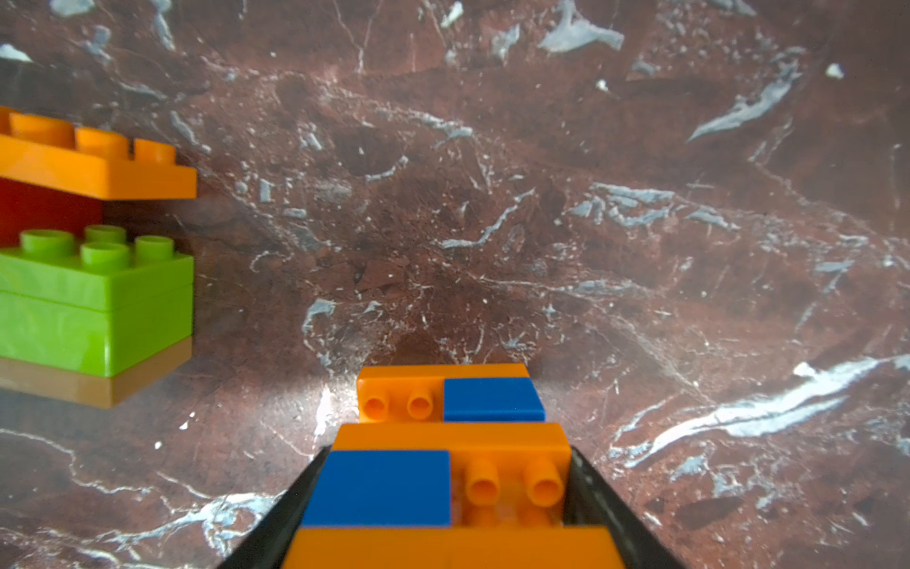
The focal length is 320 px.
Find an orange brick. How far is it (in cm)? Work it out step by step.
Pixel: (462, 548)
Endpoints: (289, 548), (615, 548)
Size in the image = 615 - 289 = 326 px
True size ≈ 6.3 cm
Depth = focal length · true size / size in the image = 320 · 6.3 / 326 = 6.2 cm
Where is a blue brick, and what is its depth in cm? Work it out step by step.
Pixel: (377, 489)
Endpoints: (314, 489), (450, 489)
Size in the image = 450 - 314 = 136 px
True size ≈ 3.2 cm
Depth = focal length · true size / size in the image = 320 · 3.2 / 136 = 7.5 cm
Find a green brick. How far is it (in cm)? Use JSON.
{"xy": [105, 277], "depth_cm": 8.6}
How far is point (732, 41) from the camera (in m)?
0.101
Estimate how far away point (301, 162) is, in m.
0.109
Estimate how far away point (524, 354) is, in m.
0.125
